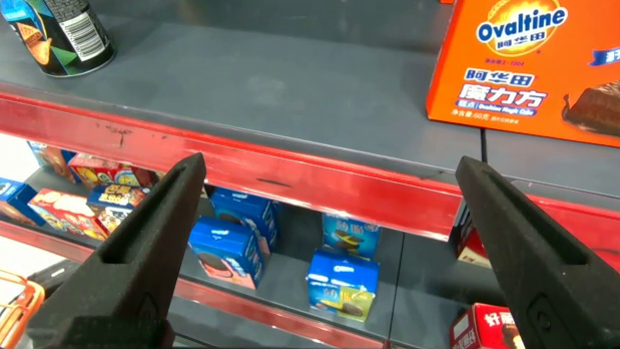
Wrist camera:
**Question:** how far apart the spot at (502, 166) and the spot at (165, 270)
1: 20.1 cm 2: 33.9 cm
**Answer:** 1

**Question:** the camera and the spot at (165, 270) less than 6 cm apart?
1: No 2: Yes
**Answer:** 1

**Question:** Work out how far the spot at (502, 166) is from the camera's viewpoint.
1: 20.5 cm 2: 12.6 cm
**Answer:** 1

**Question:** For this image, is the spot at (409, 156) less than 40 cm away from the camera?
1: No 2: Yes
**Answer:** 2

**Question:** Does the camera see the spot at (71, 74) from a shorter distance than the spot at (454, 193)?
1: Yes 2: No
**Answer:** 2

**Question:** Measure the spot at (71, 74) to the spot at (271, 134), straight line.
1: 43.8 cm 2: 20.9 cm
**Answer:** 2

**Question:** More than 13 cm between the camera and the spot at (420, 210)?
1: Yes 2: No
**Answer:** 1

**Question:** distance the spot at (454, 193) and the spot at (420, 210)
1: 3.8 cm 2: 2.5 cm
**Answer:** 2

